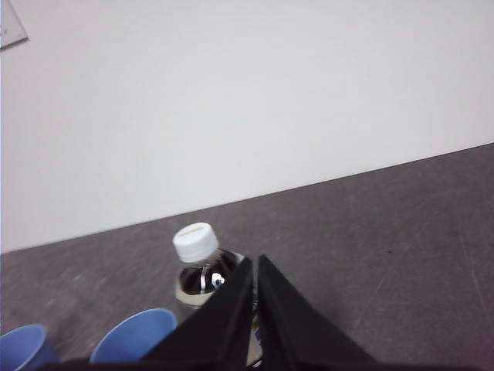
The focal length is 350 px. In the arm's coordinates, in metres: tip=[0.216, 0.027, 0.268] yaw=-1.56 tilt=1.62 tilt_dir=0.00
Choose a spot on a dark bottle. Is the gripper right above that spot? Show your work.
Dark bottle: at (202, 270)
Going straight down, the gripper lands: below the image
Offset right in the image ≈ -0.061 m
Offset up in the image ≈ 0.119 m
Image right, in the arm's axes = (cos(yaw), sin(yaw)) = (cos(-1.56), sin(-1.56)) = (0.011, -1.000)
Image up, in the arm's axes = (-sin(yaw), cos(yaw)) = (1.000, 0.011)
Move = offset right · image right + offset up · image up = -0.061 · (0.011, -1.000) + 0.119 · (1.000, 0.011) = (0.118, 0.062) m
New position = tip + move = (0.216, 0.027) + (0.118, 0.062) = (0.334, 0.089) m
Length of the move = √(0.118² + 0.062²) = 0.133 m
Lined up (within 0.02 m)? 0.133 ≥ 0.02, so no
